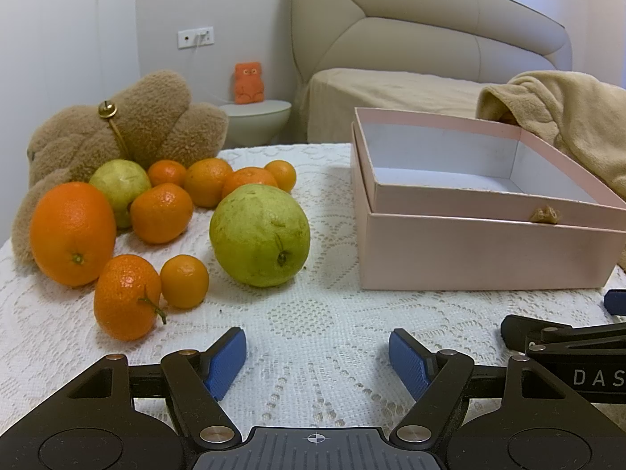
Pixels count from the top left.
[request] Starting from the large orange at 72,232, which way in the image do you go to reach the brown plush toy at 144,118: up or down?
[reply] up
[request] Does moving the brown plush toy at 144,118 to where the tiny orange at 184,281 is mean moving it farther from the camera or closer to the camera?
[reply] closer
[request] quick one: does the stemmed tangerine at 125,297 move right or left to get to the big green guava at 260,234?
[reply] right
[request] Can you tell me if the brown plush toy at 144,118 is right or left of the big green guava at 260,234 in this shot?
[reply] left
[request] Does the smaller green guava at 120,182 need to move down or up in the image so that it reaches the stemmed tangerine at 125,297?
[reply] down
[request] quick one: does the big green guava at 260,234 move right or left to get to the large orange at 72,232?
[reply] left
[request] In the wrist camera image, does the tiny orange at 184,281 need to be moved right or left to be at the large orange at 72,232?
[reply] left
[request] Move the smaller green guava at 120,182, not the camera: which way, horizontally, gets it centred in the image?
[reply] right
